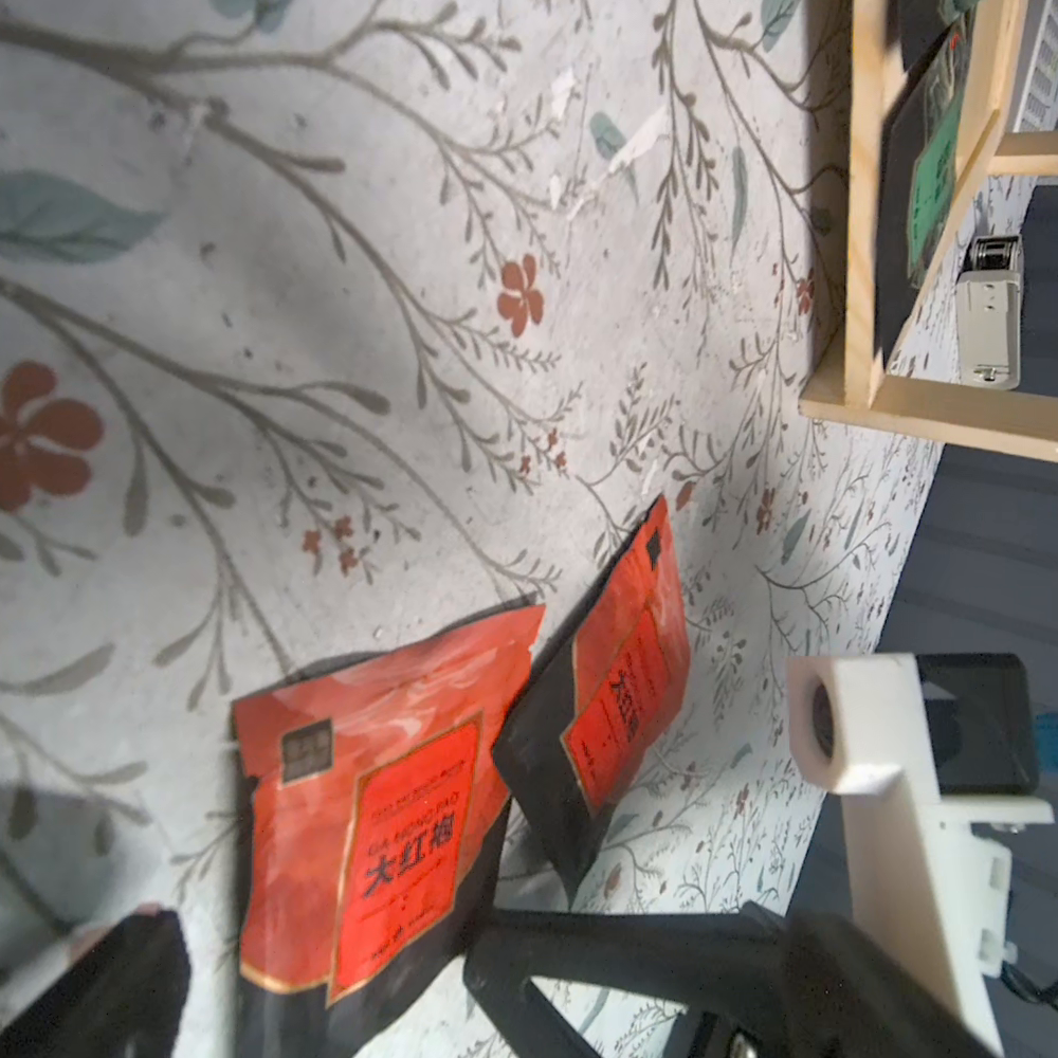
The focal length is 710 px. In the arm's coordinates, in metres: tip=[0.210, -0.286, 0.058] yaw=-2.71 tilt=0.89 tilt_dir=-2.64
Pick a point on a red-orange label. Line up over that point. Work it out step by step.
Red-orange label: pixel (402, 847)
Spot straight below the gripper: (291, 806)
Gap right in the picture ≈ 0.024 m
Gap up in the picture ≈ -0.027 m
Picture right, in the arm's axes = (cos(yaw), sin(yaw)) = (cos(-2.71), sin(-2.71)) = (-0.908, -0.418)
Picture up, in the arm's axes = (-sin(yaw), cos(yaw)) = (0.418, -0.908)
Move = gap right × picture right + gap up × picture up = 0.024 × (-0.908, -0.418) + (-0.027) × (0.418, -0.908) = (-0.033, 0.014) m
Target = tip + move = (0.210, -0.286) + (-0.033, 0.014) = (0.177, -0.272) m
Distance to move = √((-0.033)² + 0.014²) = 0.036 m
Already lined up (within 0.02 m)? 0.036 ≥ 0.02, so no
